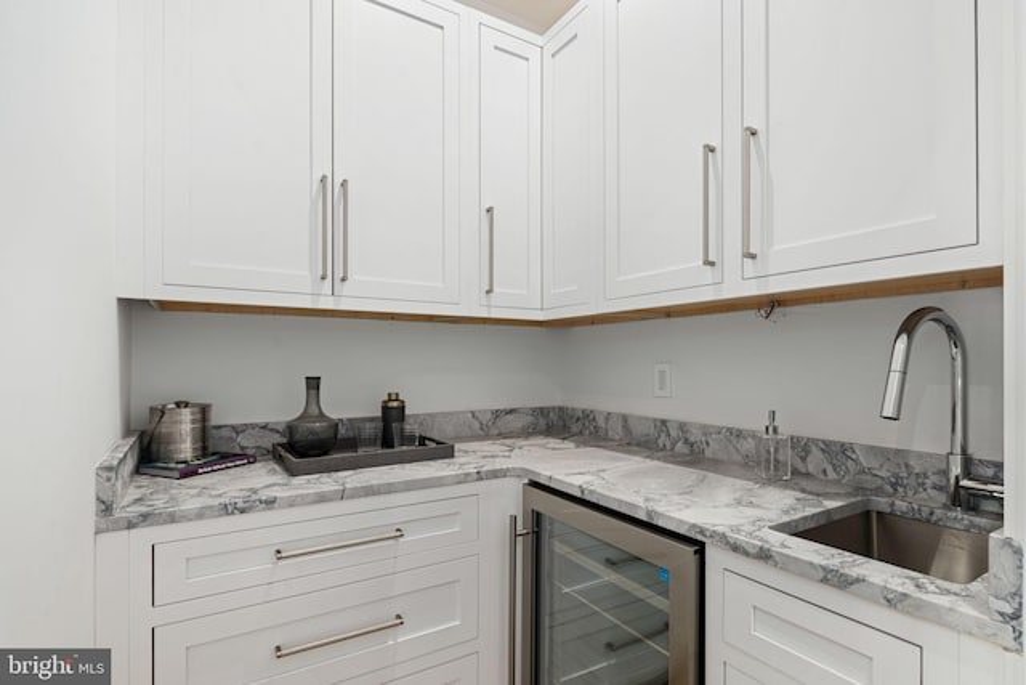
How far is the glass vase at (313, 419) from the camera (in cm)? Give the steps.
Endpoints: (321, 378), (293, 453)
Actual span ≈ 22.9 cm
Span in the image = √((321 − 293)² + (453 − 378)²) = 80 px
Focal length ≈ 540 px
Distance from the camera = focal length × actual span ÷ span in the image = 540 × 22.9 ÷ 80 = 154.6 cm
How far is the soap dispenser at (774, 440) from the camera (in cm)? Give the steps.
Endpoints: (775, 410), (777, 480)
Actual span ≈ 18.9 cm
Span in the image = √((777 − 775)² + (480 − 410)²) = 70 px
Distance from the camera = focal length × actual span ÷ span in the image = 540 × 18.9 ÷ 70 = 145.8 cm
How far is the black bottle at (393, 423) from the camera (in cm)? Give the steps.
Endpoints: (393, 391), (393, 448)
Actual span ≈ 18.6 cm
Span in the image = 448 − 391 = 57 px
Distance from the camera = focal length × actual span ÷ span in the image = 540 × 18.6 ÷ 57 = 176.2 cm
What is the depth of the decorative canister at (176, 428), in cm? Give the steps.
Endpoints: (143, 432), (209, 432)
Actual span ≈ 17.6 cm
Span in the image = 209 − 143 = 66 px
Distance from the camera = focal length × actual span ÷ span in the image = 540 × 17.6 ÷ 66 = 144.0 cm
